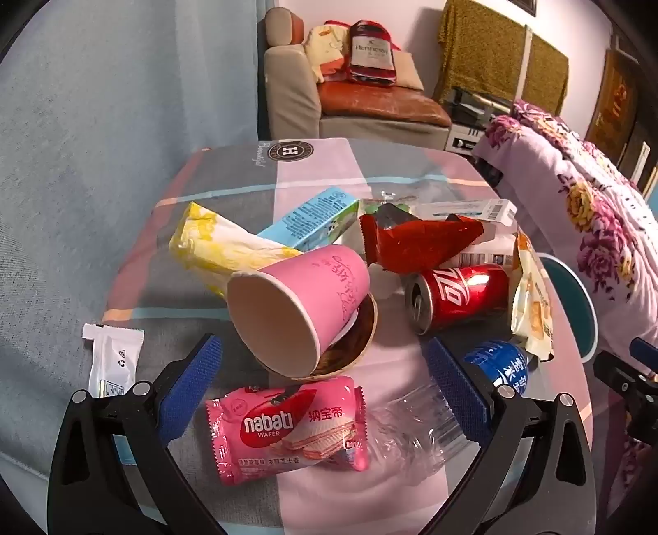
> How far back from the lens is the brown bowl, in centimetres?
Roughly 17.4 centimeters from the viewpoint.
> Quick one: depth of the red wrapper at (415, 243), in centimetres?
Somewhere near 18.5 centimeters.
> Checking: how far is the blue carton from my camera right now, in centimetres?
23.5 centimeters or so.
